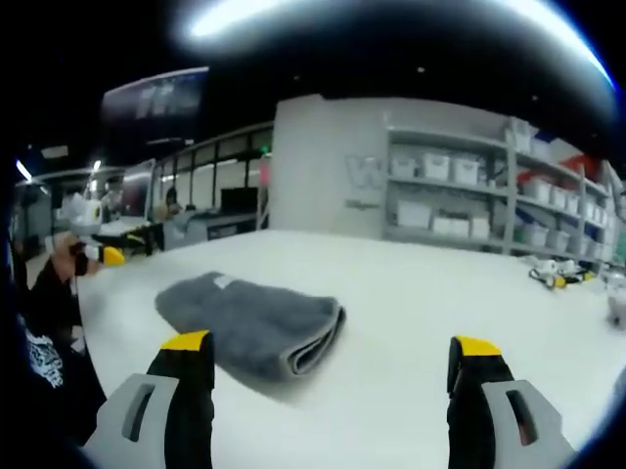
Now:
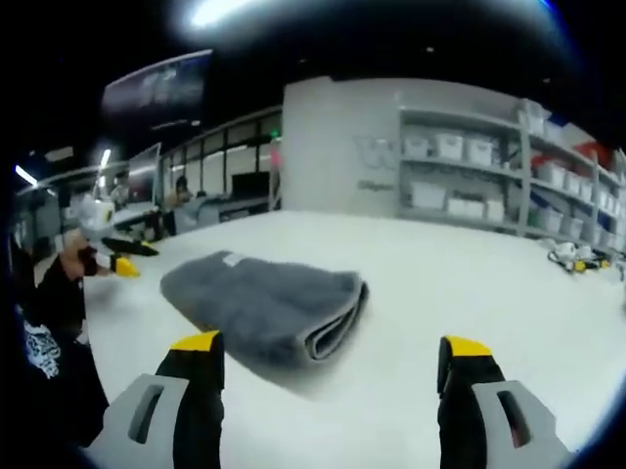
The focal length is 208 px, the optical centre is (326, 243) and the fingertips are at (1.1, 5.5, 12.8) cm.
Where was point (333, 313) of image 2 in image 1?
[313, 334]
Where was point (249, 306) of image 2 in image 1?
[240, 327]
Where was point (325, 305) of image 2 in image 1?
[310, 326]
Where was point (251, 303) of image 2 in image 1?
[242, 324]
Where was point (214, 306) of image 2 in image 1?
[207, 325]
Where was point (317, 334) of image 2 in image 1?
[298, 353]
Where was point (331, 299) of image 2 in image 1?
[314, 321]
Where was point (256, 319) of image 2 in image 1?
[246, 339]
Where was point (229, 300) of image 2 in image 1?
[221, 321]
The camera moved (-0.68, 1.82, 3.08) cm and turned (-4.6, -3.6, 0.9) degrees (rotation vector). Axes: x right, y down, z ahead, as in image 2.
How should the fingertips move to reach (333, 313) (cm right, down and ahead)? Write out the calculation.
In image 1: (313, 334)
Lens distortion: small
Without the rotation = (313, 334) rotated by (4.6, 3.6, -0.9) degrees = (328, 315)
Parallax in x = 328 - 333 = -5 px, too small to triangulate
Estimated depth ≈ 21.0 cm
Right of the camera ≈ 0.7 cm
Down from the camera ≈ 7.3 cm
From the fingertips = (right, down, depth) - fingertips = (0.7, 7.3, 21.0) - (1.1, 5.5, 12.8) = (-0.4, 1.8, 8.2) cm
Is that point where the fingertips would close? no
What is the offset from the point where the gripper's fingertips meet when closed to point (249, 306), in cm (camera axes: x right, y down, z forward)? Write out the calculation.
In image 1: (240, 327)
Lens distortion: too large to triangulate
Estimated depth ≈ 23.5 cm
Right of the camera ≈ -9.5 cm
Down from the camera ≈ 7.7 cm
From the fingertips = (right, down, depth) - fingertips = (-9.5, 7.7, 23.5) - (1.1, 5.5, 12.8) = (-10.6, 2.2, 10.7) cm
Is that point where the fingertips would close? no
